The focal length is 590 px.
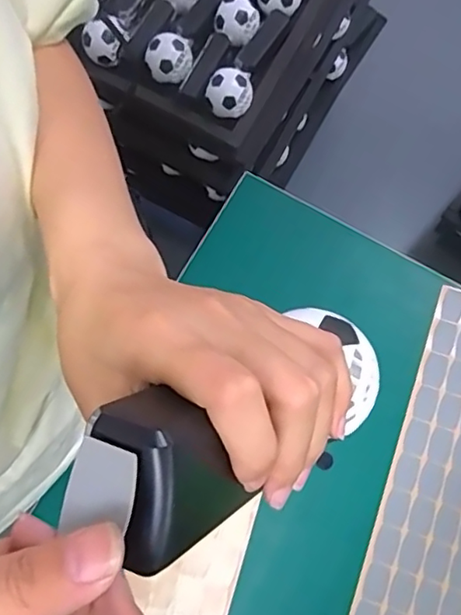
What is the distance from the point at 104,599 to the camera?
139 mm

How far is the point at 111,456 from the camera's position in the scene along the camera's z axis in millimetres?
151

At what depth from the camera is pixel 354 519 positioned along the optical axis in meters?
0.533

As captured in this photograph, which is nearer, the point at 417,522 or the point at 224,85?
the point at 417,522

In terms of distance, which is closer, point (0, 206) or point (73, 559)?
point (73, 559)

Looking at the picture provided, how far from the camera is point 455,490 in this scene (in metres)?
0.531

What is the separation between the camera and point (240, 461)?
0.549 ft

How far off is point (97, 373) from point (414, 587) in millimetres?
431

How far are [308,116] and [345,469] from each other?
0.775 meters

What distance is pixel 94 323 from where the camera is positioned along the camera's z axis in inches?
8.31

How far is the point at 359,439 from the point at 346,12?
2.732 ft

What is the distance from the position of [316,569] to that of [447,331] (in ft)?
0.850

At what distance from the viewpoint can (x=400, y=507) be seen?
20.94 inches

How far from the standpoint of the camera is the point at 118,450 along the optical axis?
0.495 ft

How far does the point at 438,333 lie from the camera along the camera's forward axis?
575mm

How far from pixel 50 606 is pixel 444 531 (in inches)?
18.56

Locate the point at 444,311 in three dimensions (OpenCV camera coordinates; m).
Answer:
(0.212, 0.006, 0.578)

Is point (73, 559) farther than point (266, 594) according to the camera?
No

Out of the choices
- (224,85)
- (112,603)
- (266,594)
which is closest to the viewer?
(112,603)

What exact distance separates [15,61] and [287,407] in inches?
7.63

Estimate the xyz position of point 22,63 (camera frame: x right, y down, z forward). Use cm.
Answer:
(-9.1, -10.7, 26.3)

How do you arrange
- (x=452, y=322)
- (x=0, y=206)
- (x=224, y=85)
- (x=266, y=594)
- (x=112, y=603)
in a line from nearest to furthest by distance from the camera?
(x=112, y=603), (x=0, y=206), (x=266, y=594), (x=452, y=322), (x=224, y=85)

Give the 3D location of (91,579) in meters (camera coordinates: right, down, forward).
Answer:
(-0.033, 0.065, 0.136)
